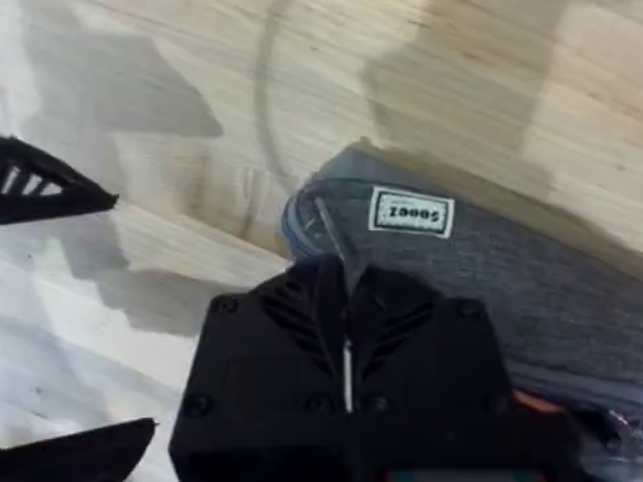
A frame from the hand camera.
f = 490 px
Q1. The spot at (x=201, y=224) further away than the spot at (x=352, y=206)? Return JSON.
A1. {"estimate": true}

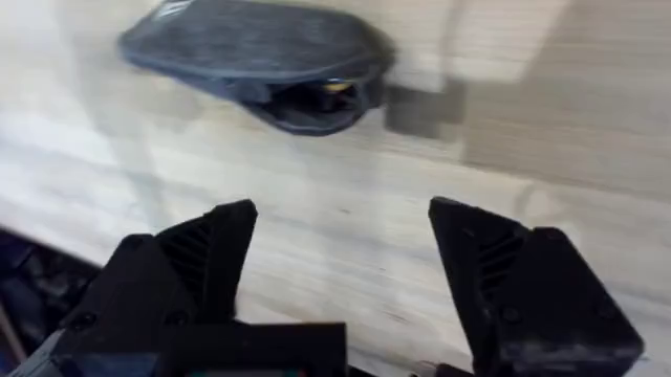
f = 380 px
Q2. The spot at (x=481, y=18) further away than the spot at (x=379, y=241)? Return JSON.
A2. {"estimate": false}

